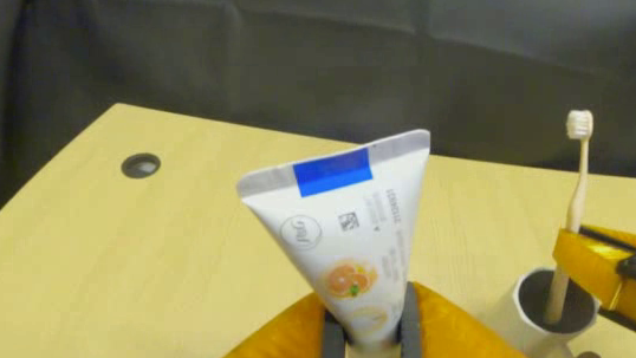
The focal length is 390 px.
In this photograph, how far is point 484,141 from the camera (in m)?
0.640

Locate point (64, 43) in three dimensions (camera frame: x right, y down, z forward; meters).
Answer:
(-0.620, -0.325, 0.698)

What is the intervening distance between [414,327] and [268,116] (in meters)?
0.628

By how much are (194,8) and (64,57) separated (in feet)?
1.335

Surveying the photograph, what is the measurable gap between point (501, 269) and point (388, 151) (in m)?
0.423

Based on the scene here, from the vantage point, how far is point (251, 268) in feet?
1.350

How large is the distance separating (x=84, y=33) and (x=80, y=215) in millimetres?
525

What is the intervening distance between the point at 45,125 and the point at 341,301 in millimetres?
1084

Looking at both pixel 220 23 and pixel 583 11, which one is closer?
pixel 583 11

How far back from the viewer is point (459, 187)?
551 mm

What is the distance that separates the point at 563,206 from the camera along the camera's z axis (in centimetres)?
52.1

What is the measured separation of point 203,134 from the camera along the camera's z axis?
597mm

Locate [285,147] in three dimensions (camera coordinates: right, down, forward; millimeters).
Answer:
(-52, -56, 595)

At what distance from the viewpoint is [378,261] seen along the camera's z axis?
0.309 ft

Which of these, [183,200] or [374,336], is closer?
[374,336]

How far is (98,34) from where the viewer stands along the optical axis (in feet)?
2.200

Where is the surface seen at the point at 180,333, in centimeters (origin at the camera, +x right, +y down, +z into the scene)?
(-14.1, 17.9, 33.5)

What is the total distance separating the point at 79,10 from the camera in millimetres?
645

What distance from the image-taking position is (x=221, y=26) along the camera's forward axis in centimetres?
61.5

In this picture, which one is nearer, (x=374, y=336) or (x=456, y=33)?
(x=374, y=336)

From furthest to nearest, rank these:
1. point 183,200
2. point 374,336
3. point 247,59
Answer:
point 247,59
point 183,200
point 374,336

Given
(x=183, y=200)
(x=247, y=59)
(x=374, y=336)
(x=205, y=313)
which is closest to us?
(x=374, y=336)

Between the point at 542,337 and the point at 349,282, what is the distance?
8.77 inches
